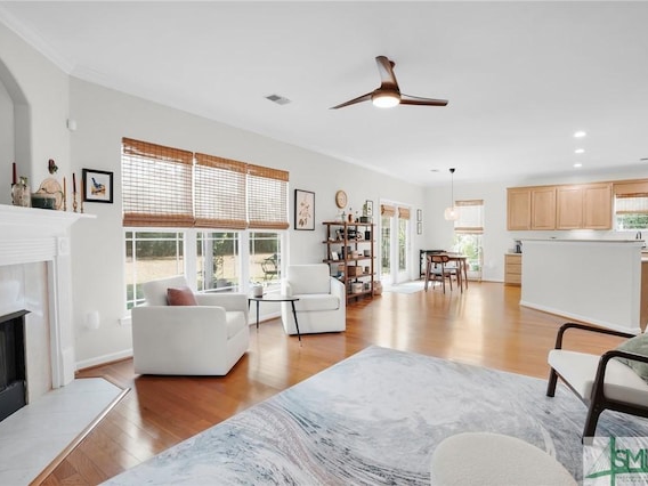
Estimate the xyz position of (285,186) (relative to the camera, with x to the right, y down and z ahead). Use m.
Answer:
(-0.59, -0.89, 5.52)

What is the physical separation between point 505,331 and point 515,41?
3.41m

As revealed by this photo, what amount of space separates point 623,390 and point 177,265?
163 inches

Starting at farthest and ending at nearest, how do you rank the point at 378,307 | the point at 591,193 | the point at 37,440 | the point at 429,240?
1. the point at 429,240
2. the point at 591,193
3. the point at 378,307
4. the point at 37,440

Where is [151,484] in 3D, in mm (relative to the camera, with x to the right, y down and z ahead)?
(-877, 1229, 1816)

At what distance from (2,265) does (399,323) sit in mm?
4216

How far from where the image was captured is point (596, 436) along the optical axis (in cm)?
216

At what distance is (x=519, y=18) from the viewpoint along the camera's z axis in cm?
237

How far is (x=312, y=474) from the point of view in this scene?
1.88 meters

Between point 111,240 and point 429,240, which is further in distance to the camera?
point 429,240

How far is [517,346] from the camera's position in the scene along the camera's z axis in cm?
391

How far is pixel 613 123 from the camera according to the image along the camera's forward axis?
4608mm

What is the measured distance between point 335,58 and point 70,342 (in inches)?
129

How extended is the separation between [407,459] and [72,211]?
3.37m

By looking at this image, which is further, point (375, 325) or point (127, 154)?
point (375, 325)

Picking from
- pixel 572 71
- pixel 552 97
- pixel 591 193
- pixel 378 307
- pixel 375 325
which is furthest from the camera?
pixel 591 193

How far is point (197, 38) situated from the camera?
8.90 ft

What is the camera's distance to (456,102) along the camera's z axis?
3.91 m

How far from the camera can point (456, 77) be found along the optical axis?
129 inches

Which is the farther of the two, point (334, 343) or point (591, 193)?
point (591, 193)

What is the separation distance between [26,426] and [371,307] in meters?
4.63

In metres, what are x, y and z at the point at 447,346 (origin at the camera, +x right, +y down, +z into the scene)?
(1.40, 1.17, 3.91)

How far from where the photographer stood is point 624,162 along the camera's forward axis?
7.00 meters
